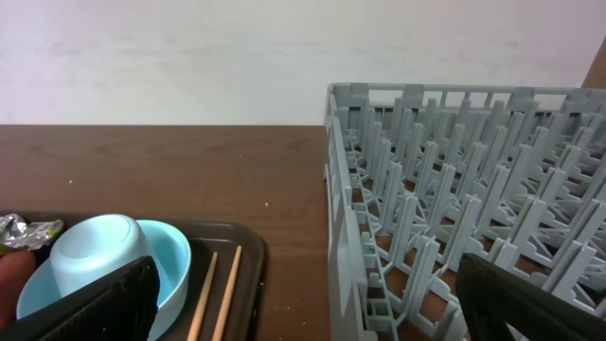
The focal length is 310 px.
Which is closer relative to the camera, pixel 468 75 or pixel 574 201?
pixel 574 201

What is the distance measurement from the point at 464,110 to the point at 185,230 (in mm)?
439

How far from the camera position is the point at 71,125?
1.996 ft

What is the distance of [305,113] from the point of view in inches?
23.84

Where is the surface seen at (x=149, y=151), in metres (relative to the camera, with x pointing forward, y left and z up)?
(0.518, 0.256, 0.031)

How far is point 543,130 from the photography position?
0.421 meters

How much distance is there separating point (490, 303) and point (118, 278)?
0.096 metres

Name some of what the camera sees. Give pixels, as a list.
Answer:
- grey rack (454, 180)

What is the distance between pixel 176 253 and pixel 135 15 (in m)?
0.449

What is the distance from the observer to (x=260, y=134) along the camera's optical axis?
0.580 metres

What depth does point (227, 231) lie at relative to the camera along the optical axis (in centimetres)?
34.2

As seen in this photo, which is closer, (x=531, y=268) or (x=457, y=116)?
(x=531, y=268)

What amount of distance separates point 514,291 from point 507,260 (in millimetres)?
171

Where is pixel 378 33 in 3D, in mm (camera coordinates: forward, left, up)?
(536, -137, 238)

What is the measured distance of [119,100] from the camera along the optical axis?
0.590m

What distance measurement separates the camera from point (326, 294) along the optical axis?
28.5cm

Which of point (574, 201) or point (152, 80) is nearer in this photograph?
point (574, 201)

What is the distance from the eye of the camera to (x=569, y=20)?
53.0 centimetres
